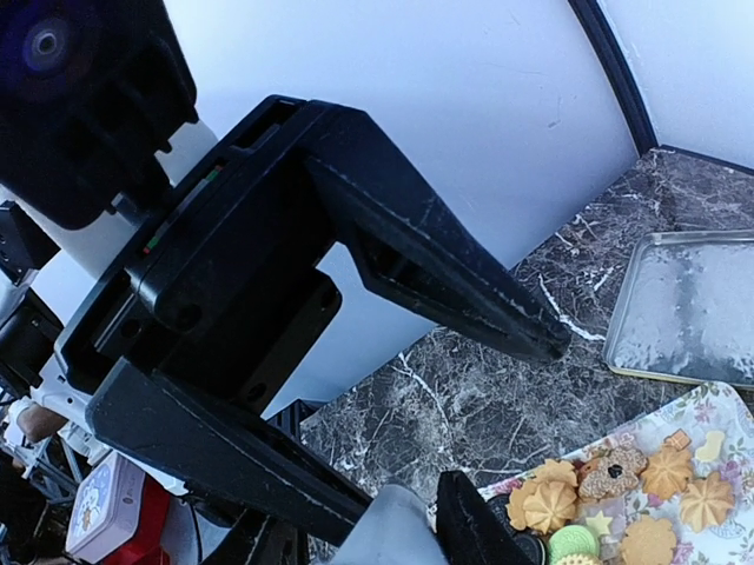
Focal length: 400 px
Query: What side-to-side motion aligns the claw with the tray located at <681, 324>, in m?
Result: Right: 0.296m
Query: If we only count the gripper's forward direction, how far is the tray located at <681, 324> from the fingertips, in m?
Result: 0.193m
